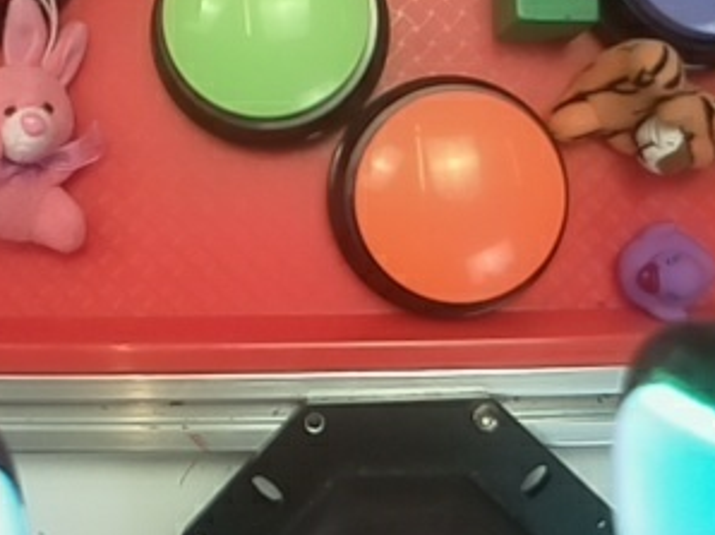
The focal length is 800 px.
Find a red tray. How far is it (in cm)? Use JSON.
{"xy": [178, 243], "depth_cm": 29.7}
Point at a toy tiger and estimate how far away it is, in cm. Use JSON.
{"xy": [644, 101], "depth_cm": 27.5}
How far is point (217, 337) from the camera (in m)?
0.289
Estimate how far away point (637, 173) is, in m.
0.300
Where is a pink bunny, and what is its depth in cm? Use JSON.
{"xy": [13, 157], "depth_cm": 28.0}
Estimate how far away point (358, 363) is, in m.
0.287
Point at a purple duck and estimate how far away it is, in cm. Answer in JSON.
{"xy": [668, 269], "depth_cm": 28.6}
